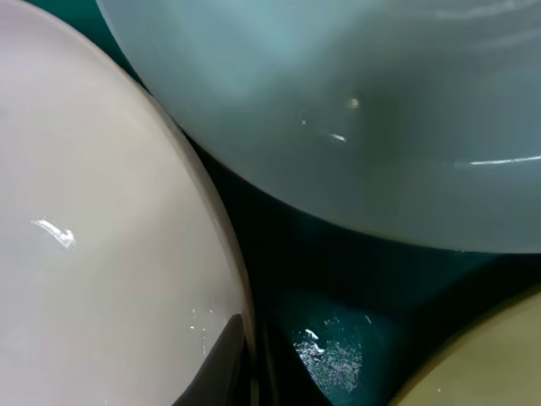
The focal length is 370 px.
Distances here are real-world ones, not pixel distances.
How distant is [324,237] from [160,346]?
0.059 metres

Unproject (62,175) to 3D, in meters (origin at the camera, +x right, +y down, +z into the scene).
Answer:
(-0.064, -0.008, 0.108)

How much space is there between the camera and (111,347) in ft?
0.371

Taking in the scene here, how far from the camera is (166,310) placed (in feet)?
0.349

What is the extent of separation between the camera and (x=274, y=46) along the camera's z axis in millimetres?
100

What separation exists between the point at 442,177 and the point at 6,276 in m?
0.142

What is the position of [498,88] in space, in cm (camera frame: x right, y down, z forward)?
(5.6, -2.8, 9.1)

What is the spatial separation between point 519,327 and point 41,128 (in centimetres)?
14.6

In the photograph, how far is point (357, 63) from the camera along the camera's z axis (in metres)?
0.099

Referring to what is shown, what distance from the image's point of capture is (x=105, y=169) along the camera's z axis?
0.341ft

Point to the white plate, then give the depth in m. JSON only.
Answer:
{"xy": [43, 226], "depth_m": 0.114}

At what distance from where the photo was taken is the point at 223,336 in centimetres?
7.9

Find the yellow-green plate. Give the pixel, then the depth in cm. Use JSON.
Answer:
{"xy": [538, 361], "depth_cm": 10.0}

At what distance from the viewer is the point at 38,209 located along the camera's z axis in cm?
11.3

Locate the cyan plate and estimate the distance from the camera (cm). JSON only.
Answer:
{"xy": [404, 102], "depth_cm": 9.7}

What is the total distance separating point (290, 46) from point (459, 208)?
0.062 metres

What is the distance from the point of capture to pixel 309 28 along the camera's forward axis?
0.327 ft
